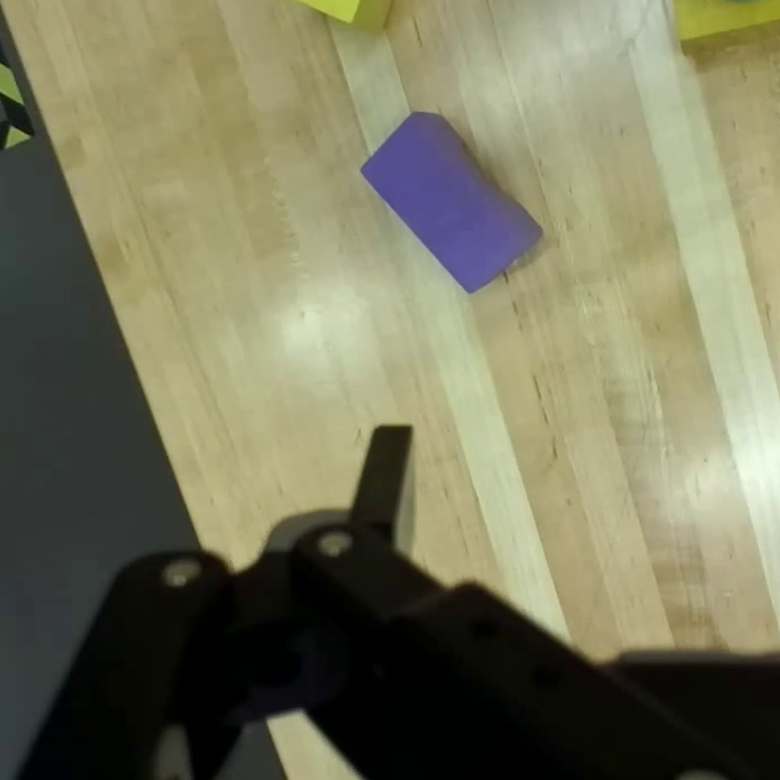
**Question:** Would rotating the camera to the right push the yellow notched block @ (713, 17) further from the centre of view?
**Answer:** no

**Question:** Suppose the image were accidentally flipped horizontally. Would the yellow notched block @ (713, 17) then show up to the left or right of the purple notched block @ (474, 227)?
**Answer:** left

